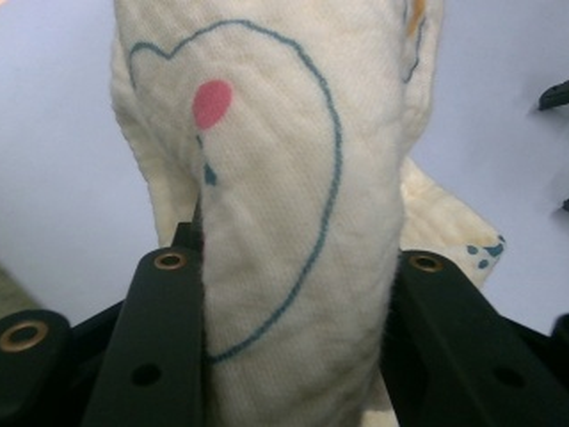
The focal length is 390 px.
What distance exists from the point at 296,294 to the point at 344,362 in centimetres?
1.6

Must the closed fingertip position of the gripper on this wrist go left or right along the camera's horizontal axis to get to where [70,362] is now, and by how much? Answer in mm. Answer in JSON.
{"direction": "left", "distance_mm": 35}

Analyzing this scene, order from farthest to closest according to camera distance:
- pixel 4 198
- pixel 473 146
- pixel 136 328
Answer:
pixel 473 146, pixel 4 198, pixel 136 328

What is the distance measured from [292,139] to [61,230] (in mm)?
235

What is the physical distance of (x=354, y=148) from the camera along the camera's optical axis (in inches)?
2.54

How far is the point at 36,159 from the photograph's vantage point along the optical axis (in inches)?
9.95

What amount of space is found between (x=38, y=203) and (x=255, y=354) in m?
0.243

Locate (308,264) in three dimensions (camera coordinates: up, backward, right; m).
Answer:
(-0.008, -0.064, 0.004)

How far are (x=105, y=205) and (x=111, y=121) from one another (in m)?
0.064

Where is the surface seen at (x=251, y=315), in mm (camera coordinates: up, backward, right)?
(-17, -65, -6)

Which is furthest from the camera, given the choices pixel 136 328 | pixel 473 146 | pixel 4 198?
pixel 473 146

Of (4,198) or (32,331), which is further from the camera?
(4,198)

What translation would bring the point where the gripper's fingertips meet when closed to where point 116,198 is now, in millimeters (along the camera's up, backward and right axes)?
(12, -145, -116)

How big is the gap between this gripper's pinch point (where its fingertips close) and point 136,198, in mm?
180

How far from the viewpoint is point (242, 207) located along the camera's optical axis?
0.066 m

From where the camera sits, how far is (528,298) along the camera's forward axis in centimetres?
29.5

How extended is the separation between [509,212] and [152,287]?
31.2cm

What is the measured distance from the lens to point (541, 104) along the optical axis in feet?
1.107

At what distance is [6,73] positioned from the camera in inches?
10.42

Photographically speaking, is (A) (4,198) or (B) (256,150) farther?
(A) (4,198)

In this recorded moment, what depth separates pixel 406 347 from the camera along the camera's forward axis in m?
0.073

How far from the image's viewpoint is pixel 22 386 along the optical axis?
49mm

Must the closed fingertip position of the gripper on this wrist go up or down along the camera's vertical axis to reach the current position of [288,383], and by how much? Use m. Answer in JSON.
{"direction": "down", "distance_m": 0.027}

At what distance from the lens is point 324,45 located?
66 mm

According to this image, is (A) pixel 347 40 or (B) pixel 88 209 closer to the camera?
(A) pixel 347 40

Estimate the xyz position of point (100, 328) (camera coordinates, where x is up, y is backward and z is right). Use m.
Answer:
(-0.021, -0.069, -0.034)

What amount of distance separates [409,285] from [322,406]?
1.07 inches
